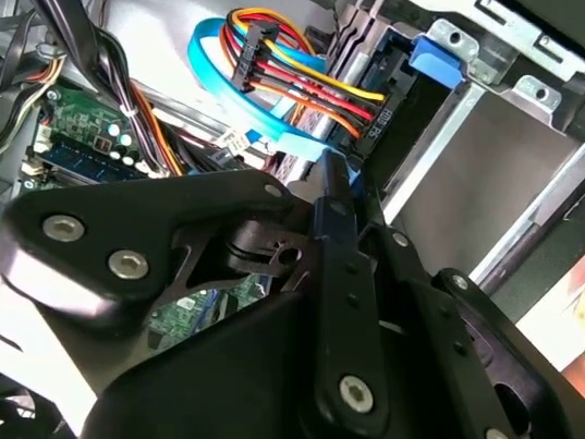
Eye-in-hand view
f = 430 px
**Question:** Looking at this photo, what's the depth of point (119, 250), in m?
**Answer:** 0.073

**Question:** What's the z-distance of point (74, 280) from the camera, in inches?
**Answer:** 2.6

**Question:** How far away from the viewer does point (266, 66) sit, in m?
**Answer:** 0.147

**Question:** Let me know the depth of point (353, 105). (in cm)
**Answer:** 14.1

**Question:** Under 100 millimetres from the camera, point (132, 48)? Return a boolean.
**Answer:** false

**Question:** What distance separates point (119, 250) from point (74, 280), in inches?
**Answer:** 0.4

